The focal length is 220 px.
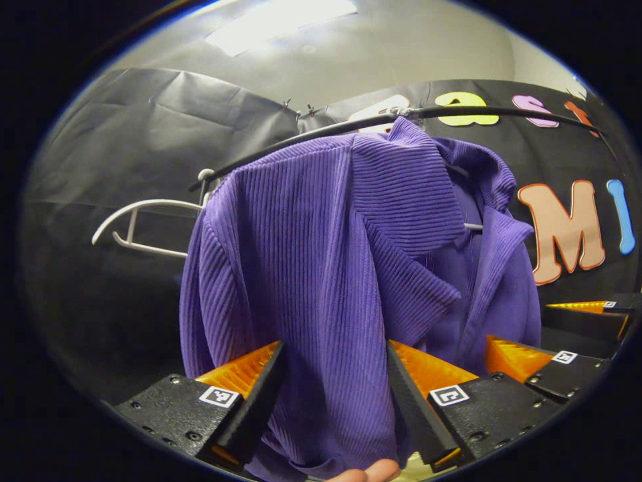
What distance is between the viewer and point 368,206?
153mm

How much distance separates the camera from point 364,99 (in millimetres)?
746

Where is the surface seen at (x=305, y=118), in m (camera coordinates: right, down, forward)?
(-0.087, -0.707, 0.921)

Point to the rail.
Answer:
[509, 112]

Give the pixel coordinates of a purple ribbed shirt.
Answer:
[323,254]

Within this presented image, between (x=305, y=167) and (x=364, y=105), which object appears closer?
(x=305, y=167)

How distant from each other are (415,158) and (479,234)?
15.0 cm

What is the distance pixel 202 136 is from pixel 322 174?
1.931ft

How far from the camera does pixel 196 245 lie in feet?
0.41

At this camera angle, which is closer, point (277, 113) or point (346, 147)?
point (346, 147)

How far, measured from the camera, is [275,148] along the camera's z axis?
0.30 metres

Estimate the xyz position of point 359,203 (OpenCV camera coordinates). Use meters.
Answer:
(0.028, -0.032, 0.153)

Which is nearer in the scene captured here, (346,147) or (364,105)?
(346,147)

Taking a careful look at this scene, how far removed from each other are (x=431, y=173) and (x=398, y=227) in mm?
51

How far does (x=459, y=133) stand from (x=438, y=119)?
0.10 m

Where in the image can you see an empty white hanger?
(142, 227)

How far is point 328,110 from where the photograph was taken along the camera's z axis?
0.85 meters

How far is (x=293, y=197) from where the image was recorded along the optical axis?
0.480 ft

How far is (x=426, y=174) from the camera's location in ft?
0.43

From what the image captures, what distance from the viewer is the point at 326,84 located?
86.3cm
